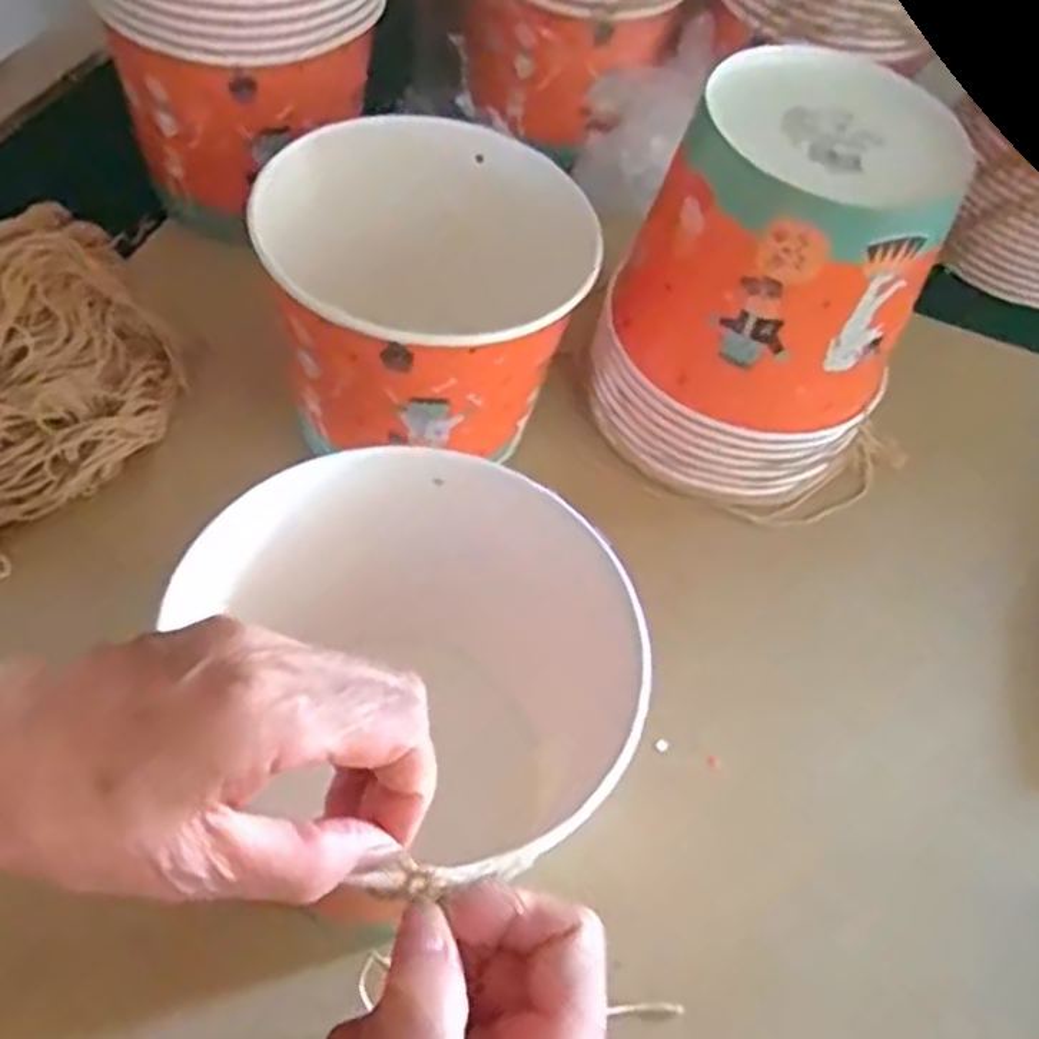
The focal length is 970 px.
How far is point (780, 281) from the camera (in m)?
0.448
